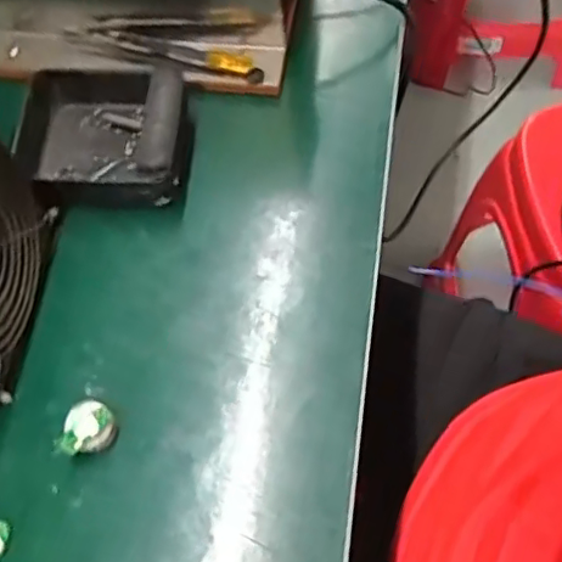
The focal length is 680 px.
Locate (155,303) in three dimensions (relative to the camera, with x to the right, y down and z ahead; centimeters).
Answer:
(-7.0, 1.4, 38.1)

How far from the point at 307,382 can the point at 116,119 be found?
0.694 ft

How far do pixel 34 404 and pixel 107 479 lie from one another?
61 millimetres

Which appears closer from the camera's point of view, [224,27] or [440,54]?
[224,27]

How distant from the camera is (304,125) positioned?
1.461 feet

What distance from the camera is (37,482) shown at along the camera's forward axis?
1.114ft

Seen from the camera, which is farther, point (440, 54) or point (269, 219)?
point (440, 54)

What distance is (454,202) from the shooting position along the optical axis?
142.2 centimetres

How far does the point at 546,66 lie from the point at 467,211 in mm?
515

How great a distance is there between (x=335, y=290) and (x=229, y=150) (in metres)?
0.118

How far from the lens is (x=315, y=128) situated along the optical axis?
44.5cm

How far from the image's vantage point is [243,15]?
0.454 m

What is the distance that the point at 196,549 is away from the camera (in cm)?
31.9

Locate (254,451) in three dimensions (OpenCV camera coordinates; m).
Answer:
(-0.013, 0.088, 0.336)

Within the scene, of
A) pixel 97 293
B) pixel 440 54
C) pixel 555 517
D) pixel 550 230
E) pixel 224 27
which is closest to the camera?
pixel 555 517

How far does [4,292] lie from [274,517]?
7.07 inches

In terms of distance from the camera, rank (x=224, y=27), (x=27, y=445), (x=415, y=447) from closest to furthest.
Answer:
1. (x=27, y=445)
2. (x=224, y=27)
3. (x=415, y=447)

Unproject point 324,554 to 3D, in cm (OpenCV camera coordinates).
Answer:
(2.1, 13.3, 31.4)

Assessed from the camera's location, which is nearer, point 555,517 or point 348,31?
point 555,517

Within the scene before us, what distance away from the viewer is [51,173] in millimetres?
429

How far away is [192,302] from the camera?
0.378 m

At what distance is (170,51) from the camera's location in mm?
448

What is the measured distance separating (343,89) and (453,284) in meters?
0.723
